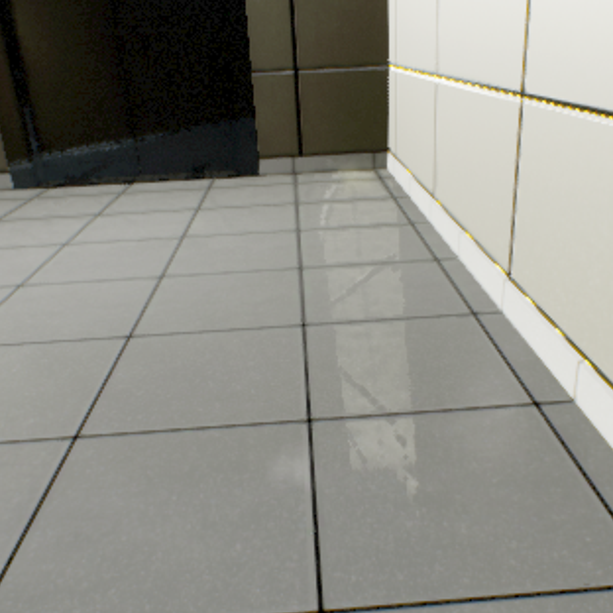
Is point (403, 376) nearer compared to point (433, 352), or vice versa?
point (403, 376)

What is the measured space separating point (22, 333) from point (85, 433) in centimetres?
66

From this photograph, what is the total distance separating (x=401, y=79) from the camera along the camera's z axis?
3.31 meters

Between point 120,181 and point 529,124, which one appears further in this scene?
point 120,181

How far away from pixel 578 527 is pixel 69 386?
3.89 feet

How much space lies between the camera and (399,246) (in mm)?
2464

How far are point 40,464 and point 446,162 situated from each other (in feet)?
5.95

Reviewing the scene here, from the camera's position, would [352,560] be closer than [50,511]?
Yes

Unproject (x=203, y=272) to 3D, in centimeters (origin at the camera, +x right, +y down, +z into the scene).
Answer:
(-37, -13, 231)

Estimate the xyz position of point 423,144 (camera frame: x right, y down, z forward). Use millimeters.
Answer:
(543, -745, 2865)

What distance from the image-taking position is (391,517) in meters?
1.08

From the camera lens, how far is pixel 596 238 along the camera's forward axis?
4.08ft

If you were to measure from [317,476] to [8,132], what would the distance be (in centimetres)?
342

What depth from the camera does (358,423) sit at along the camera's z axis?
4.42 feet

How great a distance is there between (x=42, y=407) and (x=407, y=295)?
110 cm

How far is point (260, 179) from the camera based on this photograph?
12.6 feet

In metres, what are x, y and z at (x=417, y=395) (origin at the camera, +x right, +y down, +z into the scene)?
(0.26, 0.20, 1.43)

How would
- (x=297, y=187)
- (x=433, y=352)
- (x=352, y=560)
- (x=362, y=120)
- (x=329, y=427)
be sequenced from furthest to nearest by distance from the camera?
(x=362, y=120) → (x=297, y=187) → (x=433, y=352) → (x=329, y=427) → (x=352, y=560)

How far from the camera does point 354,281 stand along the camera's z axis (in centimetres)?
213

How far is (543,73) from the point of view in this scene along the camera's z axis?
4.76ft

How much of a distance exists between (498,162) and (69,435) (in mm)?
1356

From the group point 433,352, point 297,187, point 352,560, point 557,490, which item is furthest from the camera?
point 297,187

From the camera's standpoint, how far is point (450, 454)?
1.23 meters
